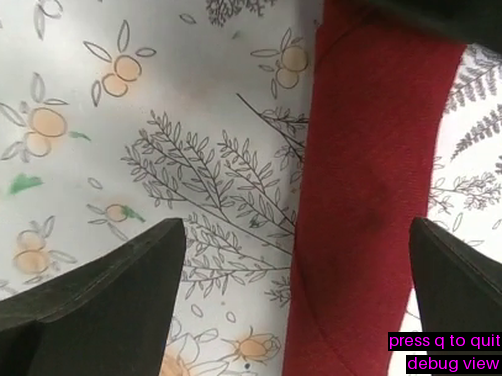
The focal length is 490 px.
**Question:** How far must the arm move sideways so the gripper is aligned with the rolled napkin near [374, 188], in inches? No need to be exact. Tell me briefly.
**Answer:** 1 in to the right, roughly.

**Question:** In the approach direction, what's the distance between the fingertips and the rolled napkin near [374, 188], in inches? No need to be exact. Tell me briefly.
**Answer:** 1 in.

